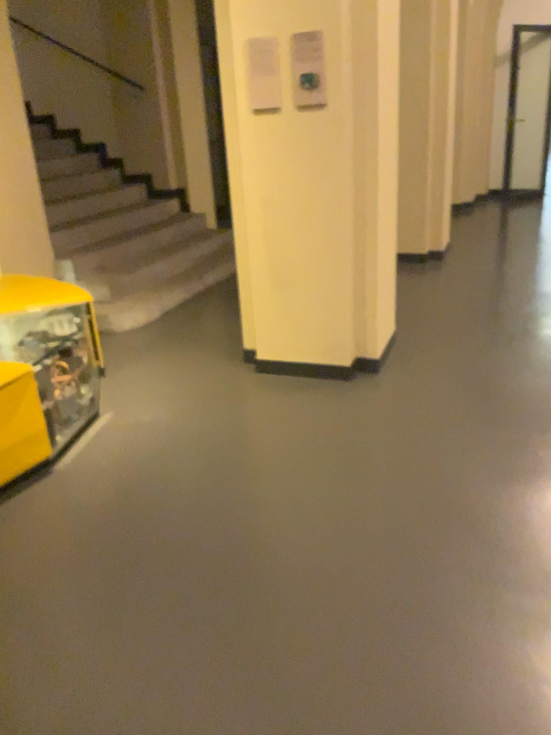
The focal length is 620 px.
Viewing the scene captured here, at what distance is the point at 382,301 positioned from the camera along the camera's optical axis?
340 cm

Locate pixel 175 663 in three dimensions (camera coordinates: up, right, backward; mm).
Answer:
(-841, -275, -1714)

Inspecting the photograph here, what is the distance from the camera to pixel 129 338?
4.24m

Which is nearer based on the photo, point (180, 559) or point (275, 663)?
point (275, 663)

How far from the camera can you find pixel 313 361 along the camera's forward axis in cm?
341

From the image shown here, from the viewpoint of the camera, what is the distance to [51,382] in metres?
2.96

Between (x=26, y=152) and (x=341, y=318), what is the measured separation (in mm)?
2596

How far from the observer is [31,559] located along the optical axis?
2164 mm

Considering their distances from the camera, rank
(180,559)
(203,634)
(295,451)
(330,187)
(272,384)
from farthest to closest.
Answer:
(272,384)
(330,187)
(295,451)
(180,559)
(203,634)

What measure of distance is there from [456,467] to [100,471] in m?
1.51

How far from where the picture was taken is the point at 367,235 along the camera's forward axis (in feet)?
10.7

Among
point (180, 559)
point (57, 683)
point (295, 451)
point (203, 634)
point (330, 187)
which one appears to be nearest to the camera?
point (57, 683)

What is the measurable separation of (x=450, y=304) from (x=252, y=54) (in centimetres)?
241

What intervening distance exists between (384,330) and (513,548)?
1.61 m

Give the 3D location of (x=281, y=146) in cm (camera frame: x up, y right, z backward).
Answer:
(105, 3, -304)

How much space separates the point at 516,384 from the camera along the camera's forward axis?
3.27m

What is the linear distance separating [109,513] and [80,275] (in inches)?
109

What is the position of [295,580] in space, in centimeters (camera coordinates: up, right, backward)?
(-71, 7, -199)

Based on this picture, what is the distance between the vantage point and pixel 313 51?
283 centimetres

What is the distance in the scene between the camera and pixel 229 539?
220 cm

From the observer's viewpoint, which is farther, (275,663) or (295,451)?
(295,451)

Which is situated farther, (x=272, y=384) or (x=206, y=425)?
(x=272, y=384)

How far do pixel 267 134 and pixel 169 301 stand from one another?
2.12m
